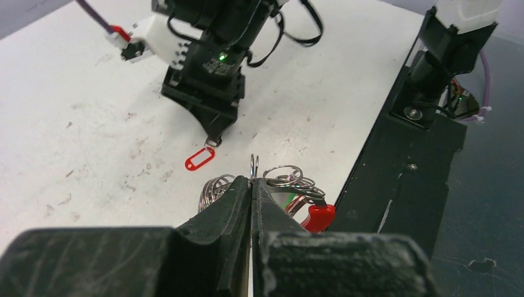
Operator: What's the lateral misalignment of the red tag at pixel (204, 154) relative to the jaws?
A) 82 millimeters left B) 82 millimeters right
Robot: A
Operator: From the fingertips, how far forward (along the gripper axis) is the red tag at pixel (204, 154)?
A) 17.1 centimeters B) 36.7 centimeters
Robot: A
